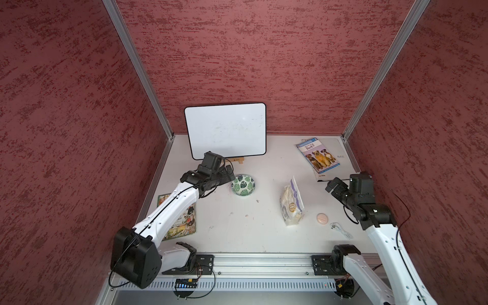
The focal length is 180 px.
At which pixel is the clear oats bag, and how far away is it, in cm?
(292, 207), 76.7 cm
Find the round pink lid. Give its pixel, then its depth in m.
(322, 218), 0.871 m
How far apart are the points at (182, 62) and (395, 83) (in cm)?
101.8
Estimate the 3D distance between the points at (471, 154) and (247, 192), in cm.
81.3
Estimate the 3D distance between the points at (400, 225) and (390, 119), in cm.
59.9
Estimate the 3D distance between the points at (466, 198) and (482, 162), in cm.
12.2
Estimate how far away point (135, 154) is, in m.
0.895
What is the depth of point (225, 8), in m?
0.729
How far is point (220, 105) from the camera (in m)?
0.918
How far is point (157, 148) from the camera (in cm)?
112.1
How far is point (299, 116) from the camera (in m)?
1.163
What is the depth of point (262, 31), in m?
0.793
